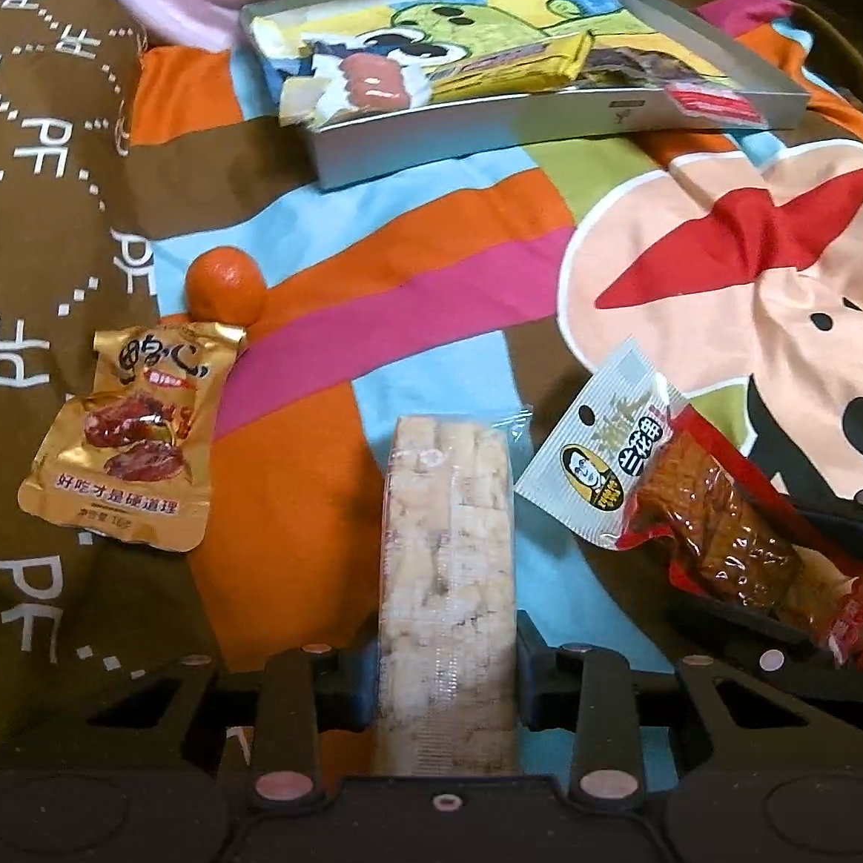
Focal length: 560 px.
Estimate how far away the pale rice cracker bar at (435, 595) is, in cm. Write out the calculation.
True size ≈ 3.2 cm
Edge pixels: (381, 595), (515, 596)
Size in pixels = sqrt((515 - 381)^2 + (596 - 595)^2) = 134 px
Depth = focal length * true size / size in pixels = 560 * 3.2 / 134 = 13.4 cm
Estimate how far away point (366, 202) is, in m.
0.233
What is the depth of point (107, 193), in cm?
18.3
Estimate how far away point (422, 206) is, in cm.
22.8
